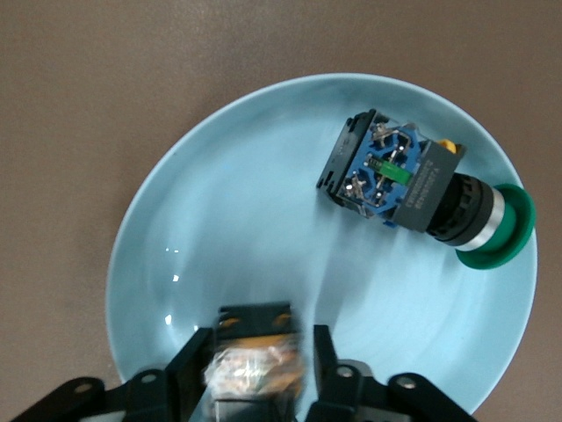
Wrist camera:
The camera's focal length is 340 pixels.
green button position in the image = (414, 188)
